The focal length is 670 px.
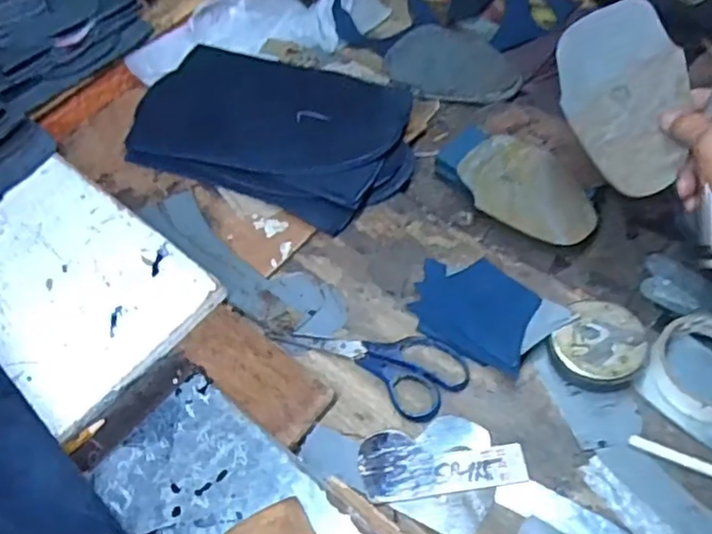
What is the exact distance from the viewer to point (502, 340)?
561 mm

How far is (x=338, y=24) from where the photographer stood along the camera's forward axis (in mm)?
829

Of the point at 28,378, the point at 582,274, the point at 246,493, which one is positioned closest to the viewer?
the point at 246,493

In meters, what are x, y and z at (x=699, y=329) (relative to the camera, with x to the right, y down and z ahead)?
(0.288, 0.053, 0.558)

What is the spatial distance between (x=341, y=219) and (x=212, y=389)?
8.44 inches

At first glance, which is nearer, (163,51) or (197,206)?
(197,206)

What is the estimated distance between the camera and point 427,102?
2.521ft

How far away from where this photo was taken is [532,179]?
656mm

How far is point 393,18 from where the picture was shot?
0.849 metres

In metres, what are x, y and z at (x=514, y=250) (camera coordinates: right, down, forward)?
(0.154, -0.016, 0.647)

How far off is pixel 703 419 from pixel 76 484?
472 mm

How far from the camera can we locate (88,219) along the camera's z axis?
638 mm

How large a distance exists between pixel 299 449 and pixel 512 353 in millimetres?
190

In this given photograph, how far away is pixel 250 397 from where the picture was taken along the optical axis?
21.76 inches

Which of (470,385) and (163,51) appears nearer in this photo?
(470,385)

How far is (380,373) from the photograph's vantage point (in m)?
0.564

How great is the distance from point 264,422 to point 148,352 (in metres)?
0.118

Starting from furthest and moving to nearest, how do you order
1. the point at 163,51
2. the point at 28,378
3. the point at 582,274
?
1. the point at 163,51
2. the point at 582,274
3. the point at 28,378

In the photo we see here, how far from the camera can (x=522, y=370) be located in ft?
1.834

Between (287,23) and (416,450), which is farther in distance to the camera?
(287,23)

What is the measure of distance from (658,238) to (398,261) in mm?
254

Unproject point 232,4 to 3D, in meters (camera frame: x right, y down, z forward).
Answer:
(-0.155, -0.331, 0.839)

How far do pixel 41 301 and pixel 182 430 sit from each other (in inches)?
7.16
